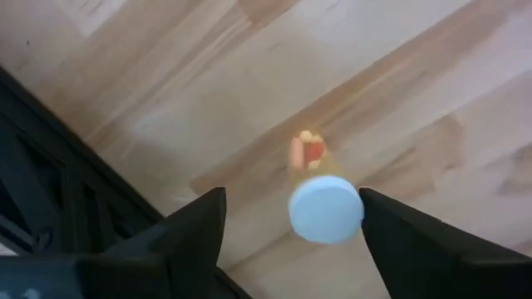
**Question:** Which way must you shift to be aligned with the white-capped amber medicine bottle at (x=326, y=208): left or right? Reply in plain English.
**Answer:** In this image, the white-capped amber medicine bottle at (x=326, y=208) sits on the gripper's right.

